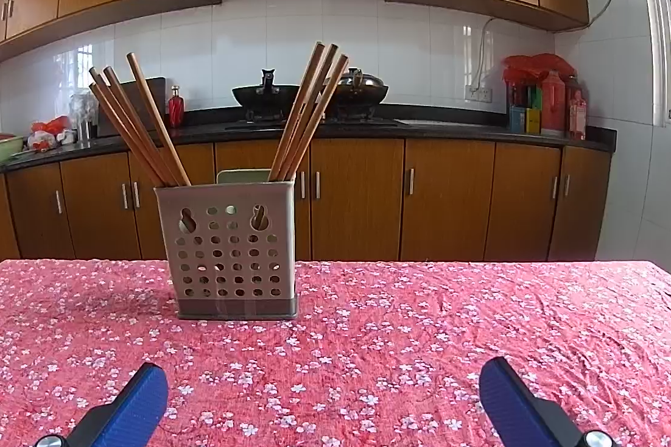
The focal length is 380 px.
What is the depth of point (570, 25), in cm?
152.1
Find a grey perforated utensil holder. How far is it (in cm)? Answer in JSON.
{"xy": [232, 254], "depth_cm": 35.9}
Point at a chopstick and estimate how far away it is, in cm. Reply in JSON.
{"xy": [181, 177], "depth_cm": 32.1}
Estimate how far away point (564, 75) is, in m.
1.589
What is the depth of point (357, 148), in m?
1.452
